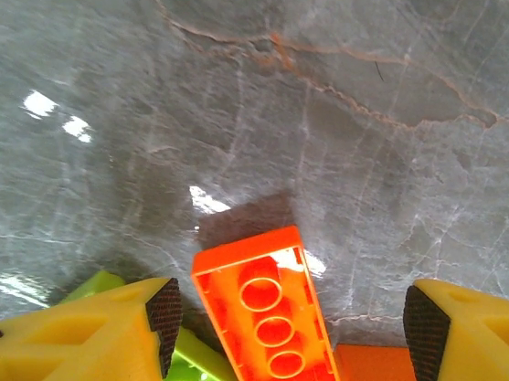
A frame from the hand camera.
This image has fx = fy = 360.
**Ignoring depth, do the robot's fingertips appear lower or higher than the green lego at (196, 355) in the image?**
Higher.

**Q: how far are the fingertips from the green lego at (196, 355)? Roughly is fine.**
0.04 m.

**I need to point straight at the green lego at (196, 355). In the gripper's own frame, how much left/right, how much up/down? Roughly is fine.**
Left: 0.03 m / down: 0.03 m.

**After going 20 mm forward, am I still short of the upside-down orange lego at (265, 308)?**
No.

